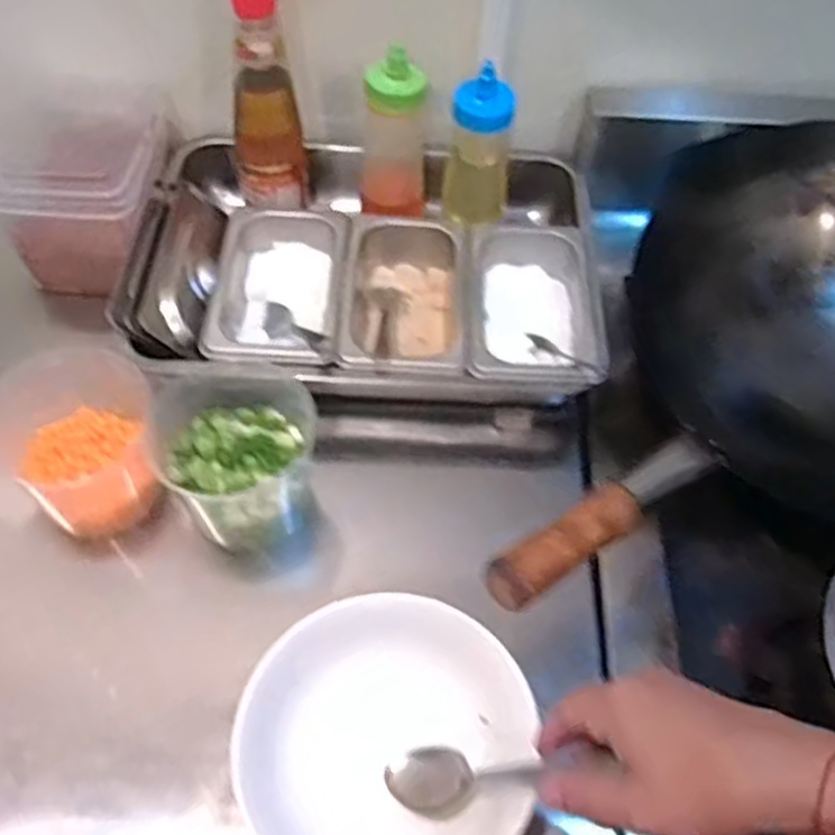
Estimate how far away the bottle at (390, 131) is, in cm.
73.7
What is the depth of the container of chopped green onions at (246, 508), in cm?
62.7
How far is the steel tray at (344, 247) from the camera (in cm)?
75.2
